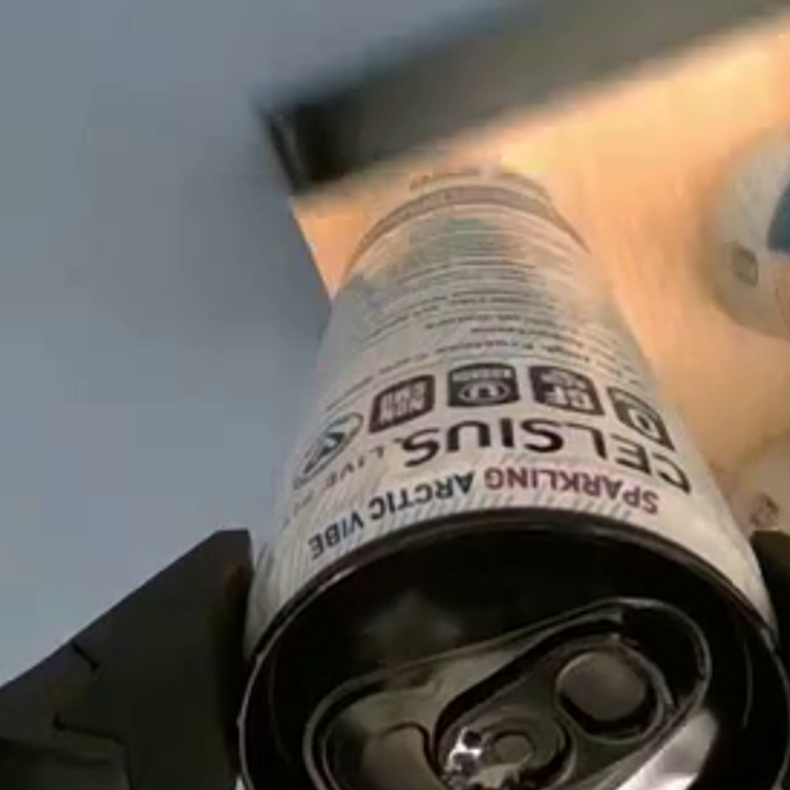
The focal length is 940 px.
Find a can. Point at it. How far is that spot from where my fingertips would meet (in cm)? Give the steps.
Where the fingertips would meet: pixel (513, 581), depth ≈ 10.9 cm
Can: pixel (503, 589), depth ≈ 8.1 cm
Ahead = object depth − fingertip depth = 8.1 − 10.9 = -2.8 cm
Right of the fingertips ≈ -0.4 cm
Down from the fingertips ≈ -0.4 cm
Straight-line distance = √(ahead² + right² + down²) = √((-2.8)² + (-0.4)² + (-0.4)²) = 2.9 cm
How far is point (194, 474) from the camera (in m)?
0.270
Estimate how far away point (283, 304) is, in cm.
26.4
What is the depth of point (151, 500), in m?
0.269
